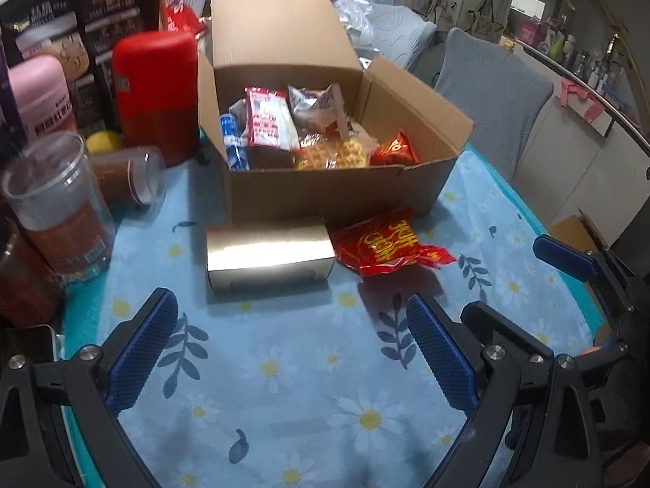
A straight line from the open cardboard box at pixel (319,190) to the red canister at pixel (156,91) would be 199 millimetres long.
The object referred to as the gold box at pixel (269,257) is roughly 98 millimetres long.
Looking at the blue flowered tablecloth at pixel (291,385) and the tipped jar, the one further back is the tipped jar.
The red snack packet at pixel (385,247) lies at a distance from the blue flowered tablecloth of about 138 millimetres.
